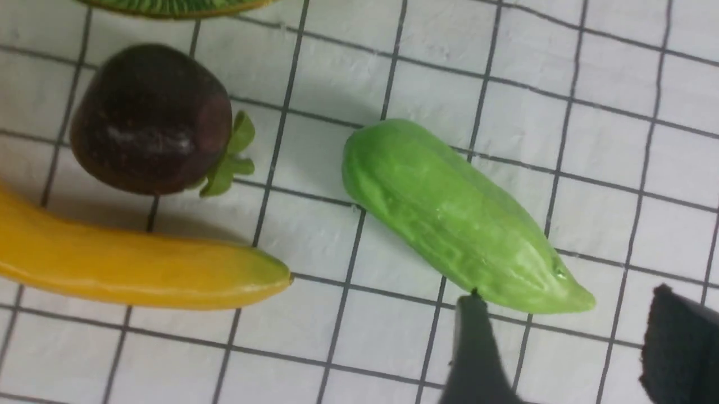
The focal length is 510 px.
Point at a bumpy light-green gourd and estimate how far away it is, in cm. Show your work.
Pixel: (455, 216)
Endpoints: (351, 135), (574, 313)
Span in pixels = √((574 - 351)² + (313 - 135)²) = 285 px
Real span ≈ 12.7 cm
Distance = focal length × real span / span in pixels = 510 × 12.7 / 285 = 22.7 cm
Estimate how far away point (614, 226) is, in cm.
27.2
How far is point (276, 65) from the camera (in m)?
0.25
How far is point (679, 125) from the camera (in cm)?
27.9
